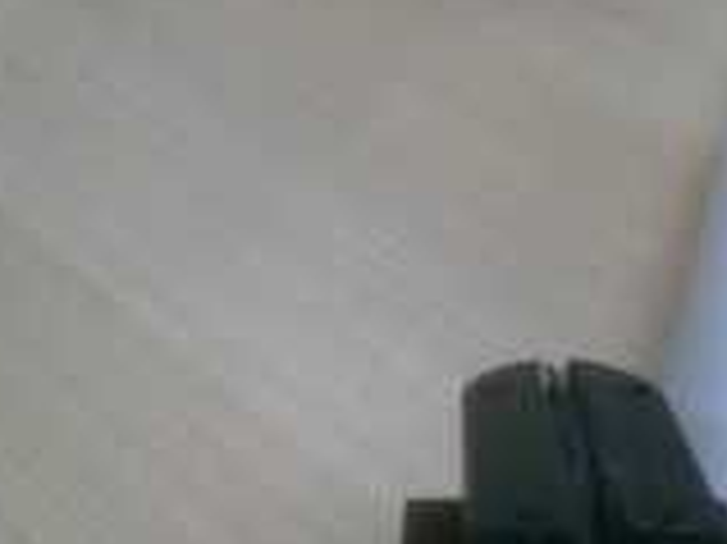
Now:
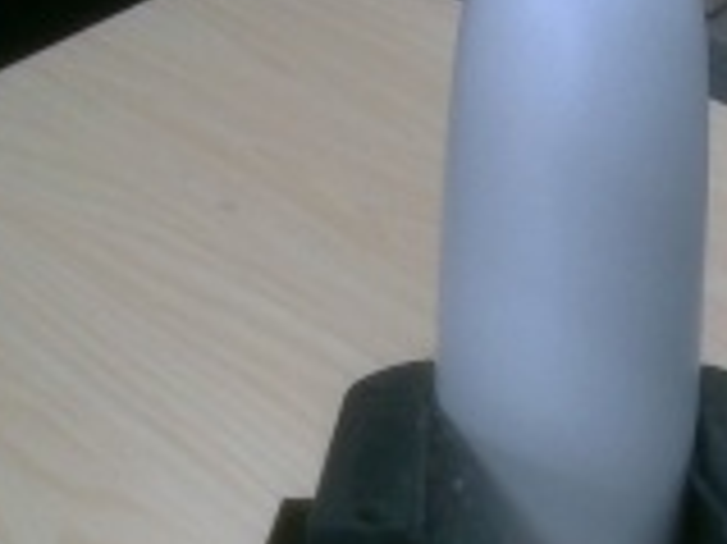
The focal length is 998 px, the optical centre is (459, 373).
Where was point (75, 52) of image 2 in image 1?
out of view
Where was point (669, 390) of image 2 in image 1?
moved
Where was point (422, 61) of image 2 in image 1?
out of view
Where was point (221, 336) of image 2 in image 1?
out of view
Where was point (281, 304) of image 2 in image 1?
out of view
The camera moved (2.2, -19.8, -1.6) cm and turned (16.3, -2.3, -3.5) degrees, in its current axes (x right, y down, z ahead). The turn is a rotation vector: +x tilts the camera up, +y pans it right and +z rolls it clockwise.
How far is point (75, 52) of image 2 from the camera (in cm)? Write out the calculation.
Same point in image 1: out of view, so can't triangulate
Estimated depth ≈ 53.5 cm
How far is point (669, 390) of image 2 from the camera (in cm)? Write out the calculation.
Same point in image 1: it moved, so can't triangulate
Estimated depth ≈ 8.7 cm
